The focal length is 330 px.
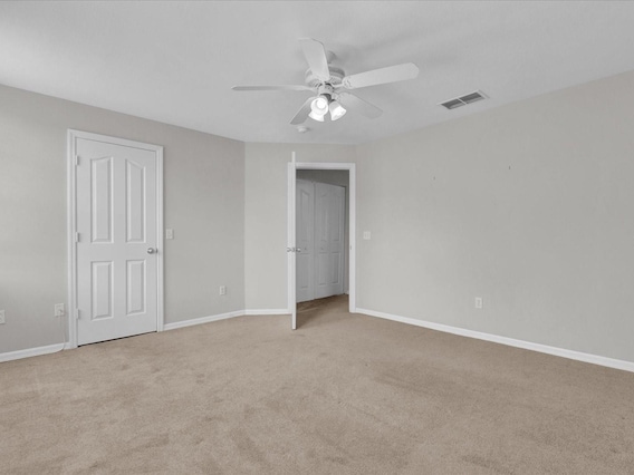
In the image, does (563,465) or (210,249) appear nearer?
(563,465)

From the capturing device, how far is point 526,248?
3.26 m

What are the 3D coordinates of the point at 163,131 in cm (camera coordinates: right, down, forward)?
(-184, -128, 395)

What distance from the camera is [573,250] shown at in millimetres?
2971

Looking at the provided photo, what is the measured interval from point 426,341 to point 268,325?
190 cm

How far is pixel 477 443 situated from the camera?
1.75 metres

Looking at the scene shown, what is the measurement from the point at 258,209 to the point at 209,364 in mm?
2392

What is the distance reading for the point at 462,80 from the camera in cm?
284

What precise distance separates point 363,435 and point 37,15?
319cm

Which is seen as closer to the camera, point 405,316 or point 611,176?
point 611,176

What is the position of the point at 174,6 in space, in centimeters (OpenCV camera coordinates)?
(-84, -138, 195)

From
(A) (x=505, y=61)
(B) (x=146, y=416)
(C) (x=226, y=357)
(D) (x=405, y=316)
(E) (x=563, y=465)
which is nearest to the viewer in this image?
(E) (x=563, y=465)

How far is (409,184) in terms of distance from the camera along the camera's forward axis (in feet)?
14.0

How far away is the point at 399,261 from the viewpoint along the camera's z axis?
14.3 ft

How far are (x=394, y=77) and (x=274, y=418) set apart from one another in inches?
90.8

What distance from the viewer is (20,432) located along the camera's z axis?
73.7 inches

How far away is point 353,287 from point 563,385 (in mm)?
2751

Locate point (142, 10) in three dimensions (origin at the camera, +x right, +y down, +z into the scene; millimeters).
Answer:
(-1057, -1376, 1993)

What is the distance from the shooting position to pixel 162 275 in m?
3.91

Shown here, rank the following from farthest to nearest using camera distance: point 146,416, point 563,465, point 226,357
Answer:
point 226,357
point 146,416
point 563,465

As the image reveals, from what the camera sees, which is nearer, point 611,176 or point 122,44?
point 122,44

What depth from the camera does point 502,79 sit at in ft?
9.31

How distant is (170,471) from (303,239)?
13.9 ft
